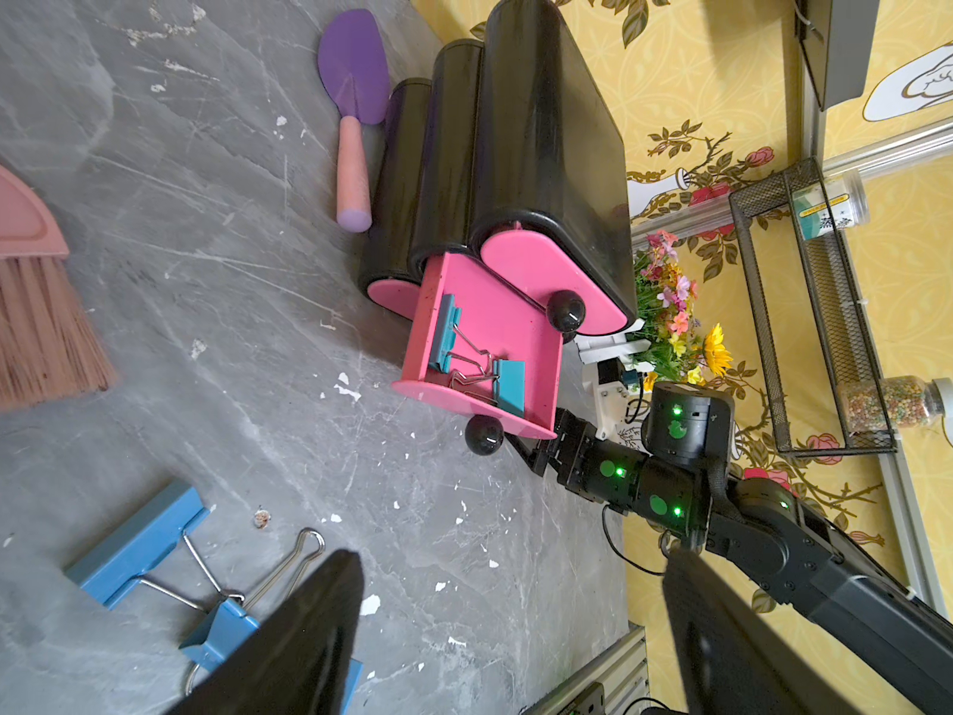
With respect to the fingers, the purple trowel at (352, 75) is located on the left.
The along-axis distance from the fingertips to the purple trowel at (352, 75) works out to 0.356 m.
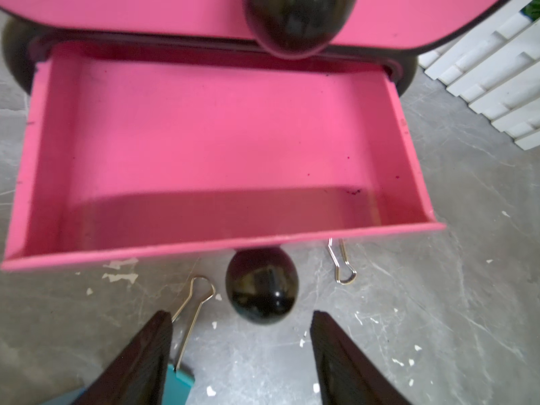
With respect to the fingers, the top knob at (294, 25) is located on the right.
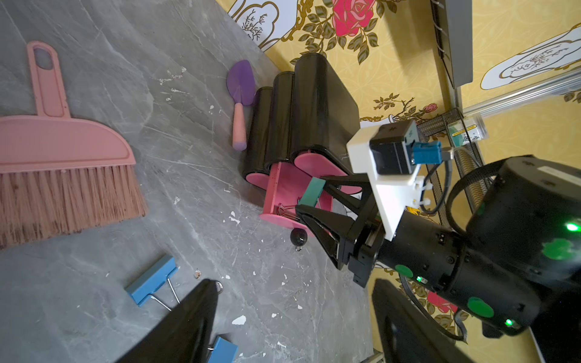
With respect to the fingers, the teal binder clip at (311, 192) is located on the right.
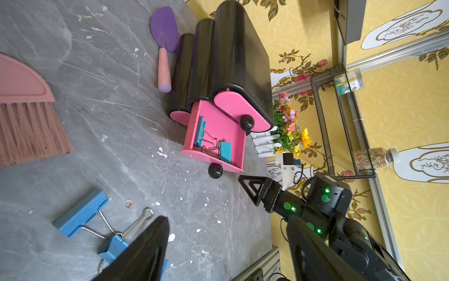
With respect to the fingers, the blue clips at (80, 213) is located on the left.
